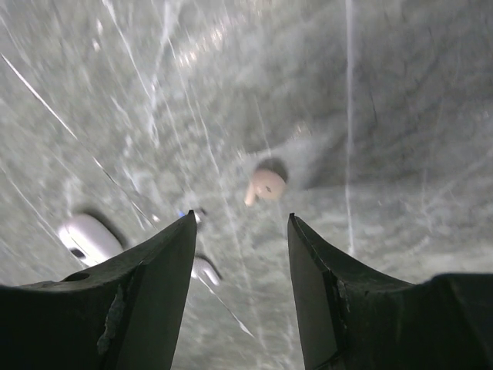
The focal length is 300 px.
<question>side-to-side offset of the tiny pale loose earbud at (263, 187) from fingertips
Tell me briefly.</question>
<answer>From here, 1.2 cm to the right.</answer>
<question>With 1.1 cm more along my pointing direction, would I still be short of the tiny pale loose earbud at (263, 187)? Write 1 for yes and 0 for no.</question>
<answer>1</answer>
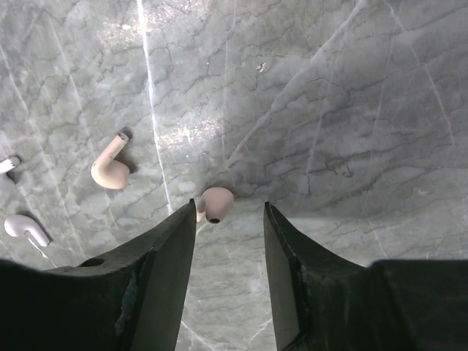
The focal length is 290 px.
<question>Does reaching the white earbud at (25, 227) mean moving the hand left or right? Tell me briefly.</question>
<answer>I'm going with left.</answer>
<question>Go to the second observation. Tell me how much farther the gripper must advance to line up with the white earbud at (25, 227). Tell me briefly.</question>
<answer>That'd be 1.5 cm.</answer>
